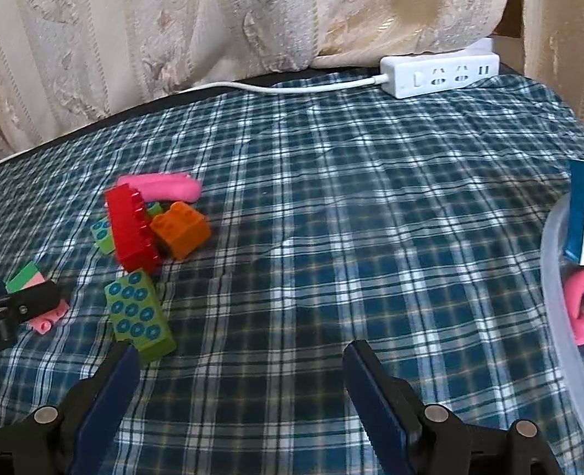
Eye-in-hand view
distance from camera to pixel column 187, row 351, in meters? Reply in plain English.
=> The depth of pixel column 187, row 351 is 0.175 meters.
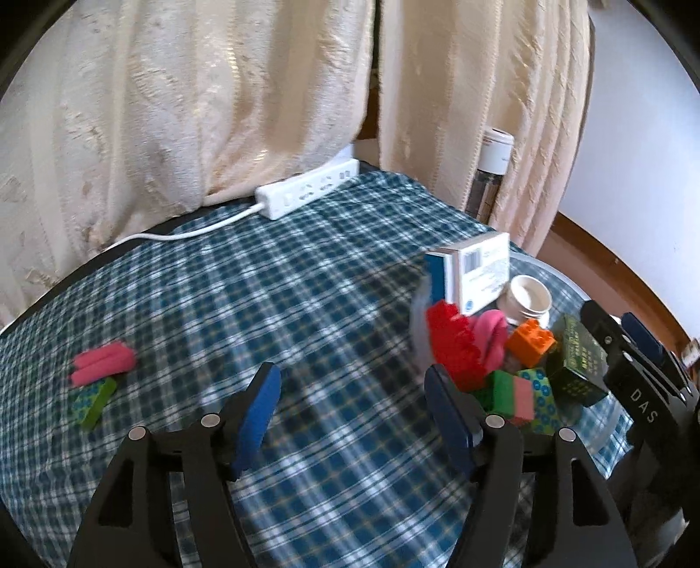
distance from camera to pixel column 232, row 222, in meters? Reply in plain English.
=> The depth of pixel column 232, row 222 is 0.321 meters.
